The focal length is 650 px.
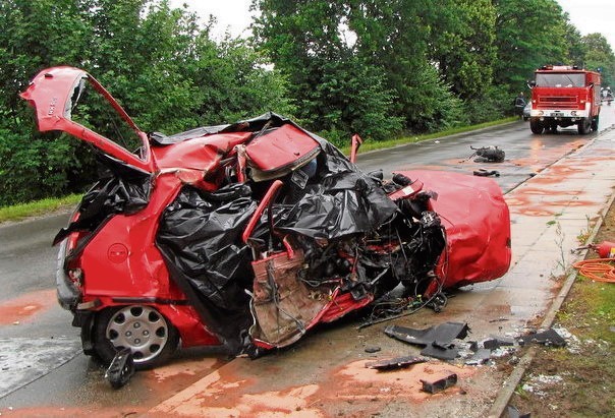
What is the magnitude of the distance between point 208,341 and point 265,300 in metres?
0.66

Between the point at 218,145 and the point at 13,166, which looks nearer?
the point at 218,145

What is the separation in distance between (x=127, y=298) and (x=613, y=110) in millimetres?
66492

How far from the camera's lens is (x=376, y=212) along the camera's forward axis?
229 inches

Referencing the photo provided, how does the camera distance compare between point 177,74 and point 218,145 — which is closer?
point 218,145

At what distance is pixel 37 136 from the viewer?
1507 centimetres

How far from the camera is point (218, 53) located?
20.8 meters

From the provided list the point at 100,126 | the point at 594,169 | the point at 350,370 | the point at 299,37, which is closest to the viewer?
the point at 350,370

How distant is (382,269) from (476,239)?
3.52ft

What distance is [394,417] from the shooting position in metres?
4.12

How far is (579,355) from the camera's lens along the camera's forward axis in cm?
506

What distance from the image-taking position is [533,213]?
11.4m

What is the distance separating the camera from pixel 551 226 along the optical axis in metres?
10.2

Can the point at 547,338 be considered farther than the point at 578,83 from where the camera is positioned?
No

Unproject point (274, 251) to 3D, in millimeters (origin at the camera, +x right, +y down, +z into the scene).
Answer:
(-272, 351, 5332)

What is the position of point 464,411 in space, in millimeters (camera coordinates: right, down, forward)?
(1006, 1296, 4152)

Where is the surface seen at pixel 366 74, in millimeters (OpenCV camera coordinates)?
(2679, -6150, 29703)

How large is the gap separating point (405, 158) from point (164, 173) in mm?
16851

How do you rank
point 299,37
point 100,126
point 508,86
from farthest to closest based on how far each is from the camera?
point 508,86 → point 299,37 → point 100,126

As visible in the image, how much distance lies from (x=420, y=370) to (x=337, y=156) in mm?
2293

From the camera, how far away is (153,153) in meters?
5.68

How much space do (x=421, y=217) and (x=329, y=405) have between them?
263 cm

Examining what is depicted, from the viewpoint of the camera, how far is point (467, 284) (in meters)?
6.74
